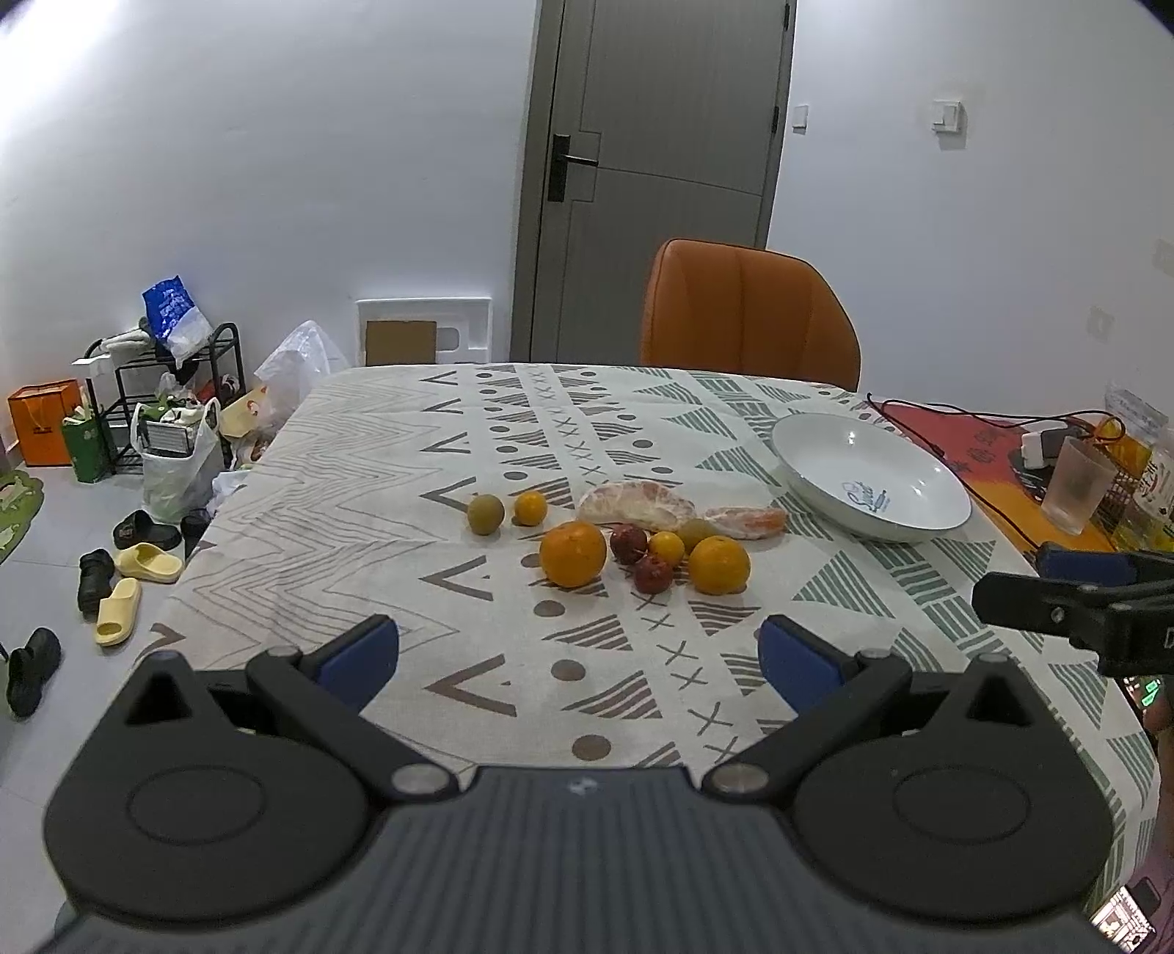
If x-coordinates increased from the right edge toward the left edge, would the small orange-yellow fruit at pixel 529,507 have a lower x-coordinate than the peeled orange segment?
no

After swapping the positions of the small orange-yellow fruit at pixel 529,507 and the peeled orange segment in an editor, which side of the small orange-yellow fruit at pixel 529,507 is the peeled orange segment on, right or left?
left

